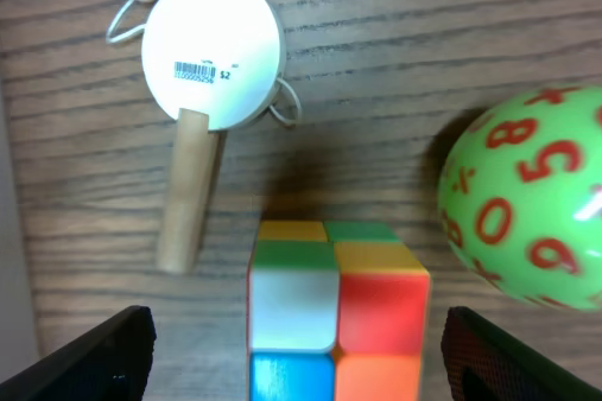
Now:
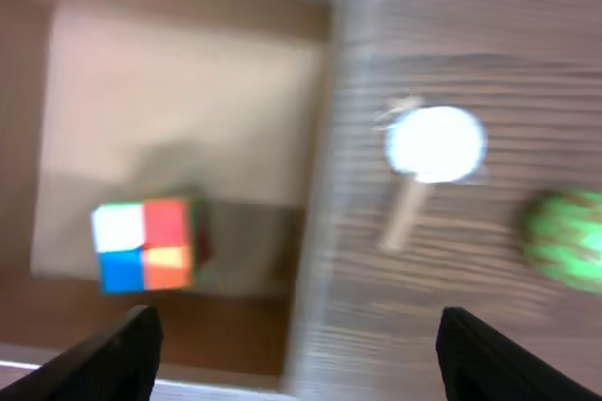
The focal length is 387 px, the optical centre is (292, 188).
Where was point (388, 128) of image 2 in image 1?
[140, 34]
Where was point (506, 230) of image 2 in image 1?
[413, 195]
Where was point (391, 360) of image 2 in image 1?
out of view
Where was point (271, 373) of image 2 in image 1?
out of view
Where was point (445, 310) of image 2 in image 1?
on the gripper
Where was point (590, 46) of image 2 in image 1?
out of view
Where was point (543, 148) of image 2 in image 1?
[461, 22]
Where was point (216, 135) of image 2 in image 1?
out of view
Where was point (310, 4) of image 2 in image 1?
out of view
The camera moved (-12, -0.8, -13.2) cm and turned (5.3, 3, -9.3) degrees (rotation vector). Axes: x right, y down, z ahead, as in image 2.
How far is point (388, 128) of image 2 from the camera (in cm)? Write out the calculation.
In image 1: (140, 34)
Lens distortion: small
Without the rotation = (140, 34) rotated by (-5.3, -3, 9.3) degrees = (146, 48)
Disparity in x = 146 - 388 = -242 px
Pixels from centre = 146 - 292 = -146 px
Depth = (focal length * move right - pixels from centre * move ahead) / disparity = (387 * (-12) - (-146) * (-13.2)) / (-242) = (-4644 - 1927.2) / (-242) = -6571.2 / (-242) = 27.2 cm
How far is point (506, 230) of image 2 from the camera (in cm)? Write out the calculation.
In image 1: (413, 195)
Lens distortion: small
Without the rotation = (413, 195) rotated by (-5.3, -3, 9.3) degrees = (386, 248)
Disparity in x = 386 - 506 = -120 px
Pixels from centre = 386 - 292 = 94 px
Depth = (focal length * move right - pixels from centre * move ahead) / disparity = (387 * (-12) - 94 * (-13.2)) / (-120) = (-4644 - (-1240.8)) / (-120) = -3403.2 / (-120) = 28.4 cm
